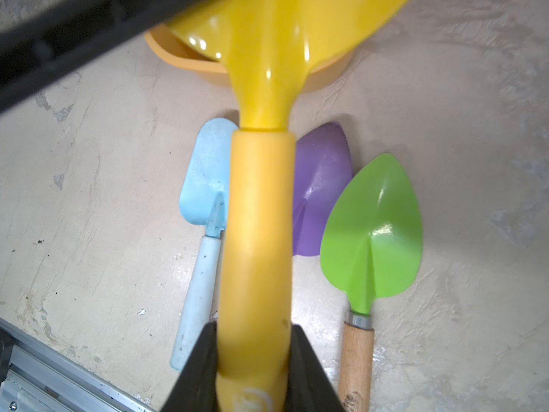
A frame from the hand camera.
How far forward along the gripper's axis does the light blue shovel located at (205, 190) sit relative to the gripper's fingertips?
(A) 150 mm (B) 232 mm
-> (A)
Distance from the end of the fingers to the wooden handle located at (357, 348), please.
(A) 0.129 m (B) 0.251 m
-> (A)
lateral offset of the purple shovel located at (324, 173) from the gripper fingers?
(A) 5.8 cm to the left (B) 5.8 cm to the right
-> (B)
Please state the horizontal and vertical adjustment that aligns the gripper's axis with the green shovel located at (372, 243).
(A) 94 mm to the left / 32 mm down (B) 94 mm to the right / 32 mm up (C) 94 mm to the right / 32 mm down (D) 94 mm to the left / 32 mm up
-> (C)
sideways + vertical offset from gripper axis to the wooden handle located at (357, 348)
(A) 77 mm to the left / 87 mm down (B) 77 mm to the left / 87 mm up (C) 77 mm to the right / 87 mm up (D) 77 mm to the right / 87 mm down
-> (D)
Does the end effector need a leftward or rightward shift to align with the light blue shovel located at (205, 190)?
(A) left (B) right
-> (A)
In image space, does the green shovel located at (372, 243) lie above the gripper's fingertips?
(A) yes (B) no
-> (A)
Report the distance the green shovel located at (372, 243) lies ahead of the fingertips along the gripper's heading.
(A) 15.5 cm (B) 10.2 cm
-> (B)
